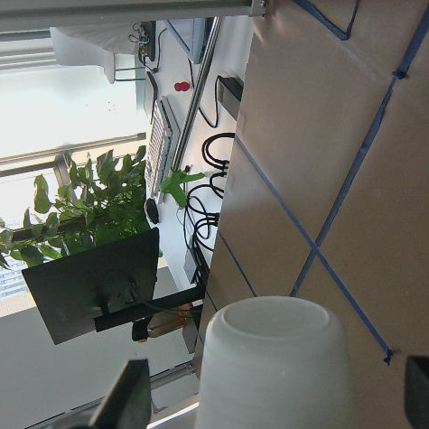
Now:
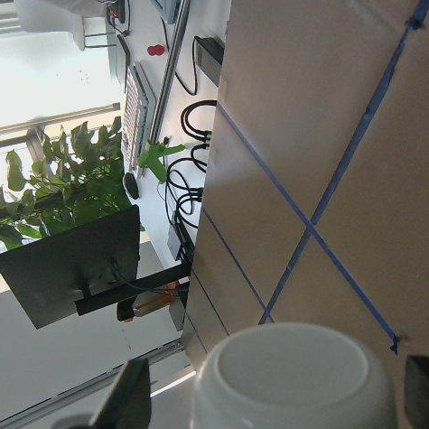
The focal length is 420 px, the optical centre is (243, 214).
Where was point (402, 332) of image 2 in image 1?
[394, 346]
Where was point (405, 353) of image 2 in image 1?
[397, 364]
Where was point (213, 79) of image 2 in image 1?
[233, 113]
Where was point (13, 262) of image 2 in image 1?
[40, 276]
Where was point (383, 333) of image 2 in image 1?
[378, 347]
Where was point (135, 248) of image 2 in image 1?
[153, 269]
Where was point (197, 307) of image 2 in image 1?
hidden
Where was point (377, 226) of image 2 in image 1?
[373, 247]
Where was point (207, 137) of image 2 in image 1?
[225, 166]
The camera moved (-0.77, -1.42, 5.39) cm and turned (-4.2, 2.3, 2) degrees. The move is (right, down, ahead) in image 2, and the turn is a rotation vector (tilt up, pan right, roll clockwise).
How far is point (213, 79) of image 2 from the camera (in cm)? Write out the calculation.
Match in image 1: (233, 113)
Lens distortion: small
Corrected for the turn = (233, 113) rotated by (4.2, -2.3, -2) degrees = (212, 80)
Disparity in x = 212 - 213 = -1 px, too small to triangulate
Depth ~ 69.7 cm
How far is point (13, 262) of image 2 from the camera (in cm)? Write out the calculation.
Match in image 1: (40, 276)
Lens distortion: small
Corrected for the turn = (40, 276) rotated by (4.2, -2.3, -2) degrees = (22, 253)
Disparity in x = 22 - 13 = 9 px, too small to triangulate
Depth ~ 88.8 cm
